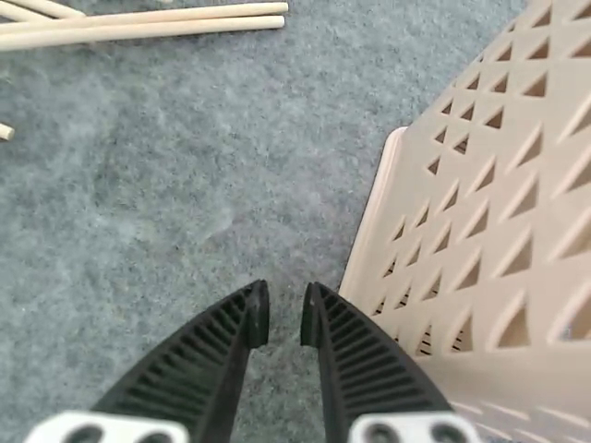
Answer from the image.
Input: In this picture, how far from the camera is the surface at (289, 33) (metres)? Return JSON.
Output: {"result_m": 0.223}
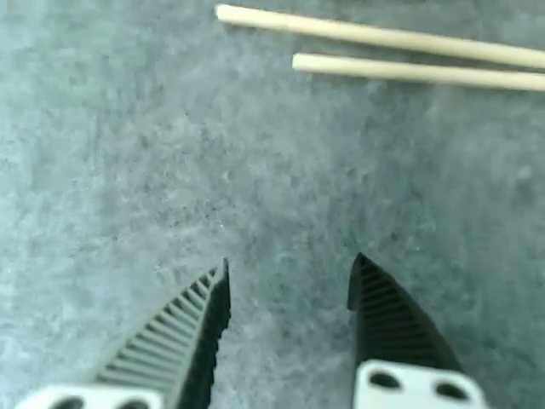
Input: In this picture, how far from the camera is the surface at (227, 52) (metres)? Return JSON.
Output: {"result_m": 0.155}
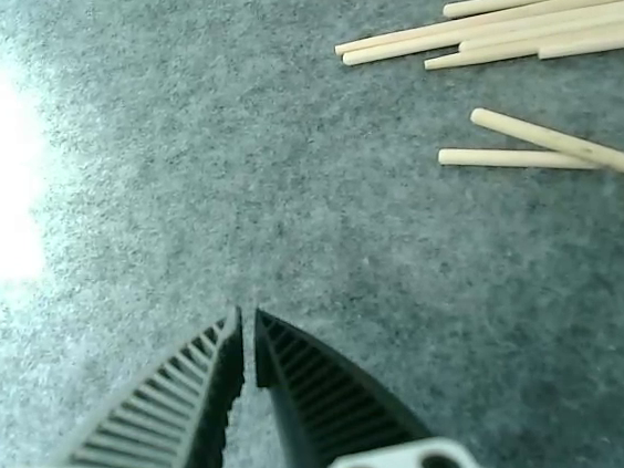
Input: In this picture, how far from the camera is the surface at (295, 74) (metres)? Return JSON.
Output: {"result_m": 0.222}
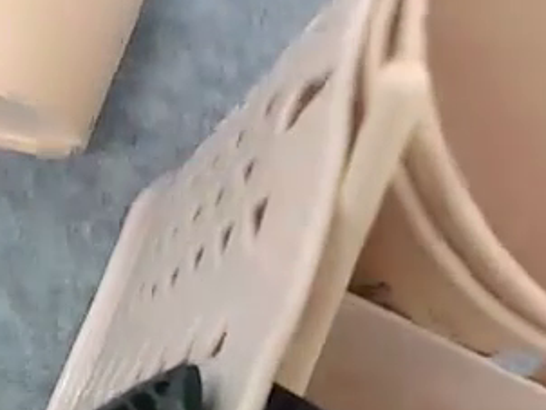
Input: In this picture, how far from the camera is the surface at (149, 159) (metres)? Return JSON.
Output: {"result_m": 0.278}
